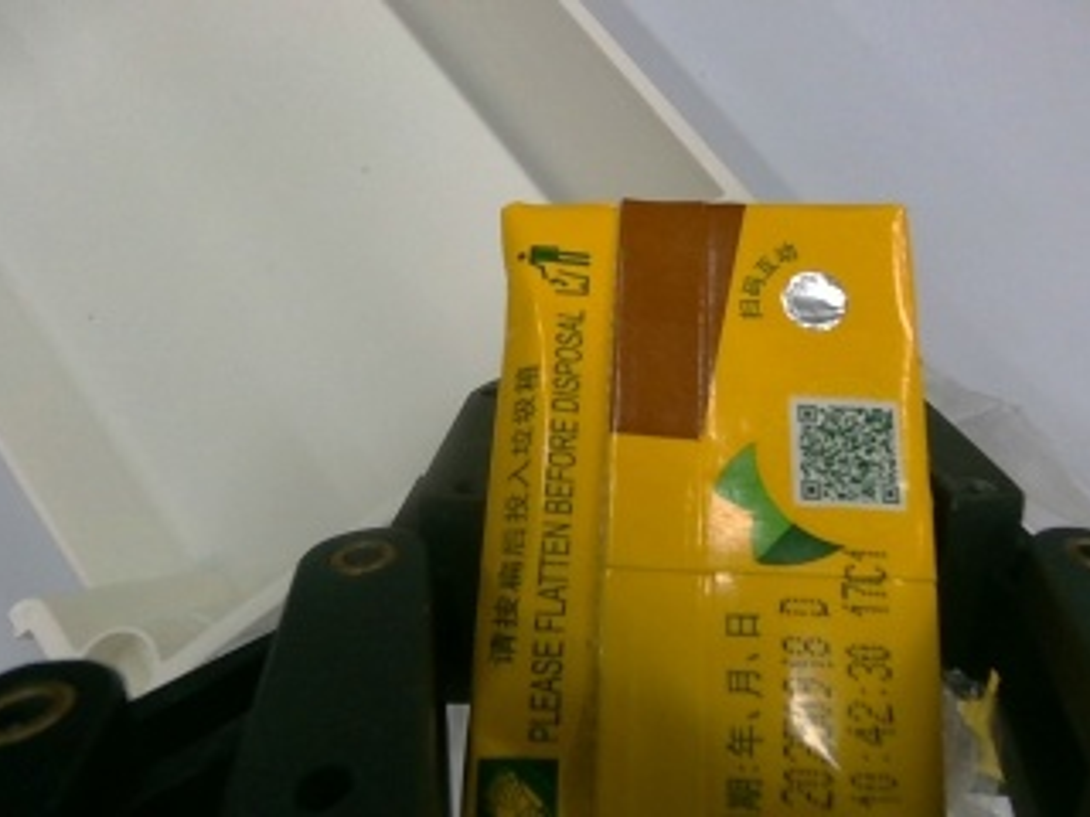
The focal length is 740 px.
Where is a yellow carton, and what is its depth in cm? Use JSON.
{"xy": [734, 641], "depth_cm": 7.1}
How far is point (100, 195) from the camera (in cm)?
26.7
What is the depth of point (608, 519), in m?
0.074
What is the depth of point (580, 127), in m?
0.247
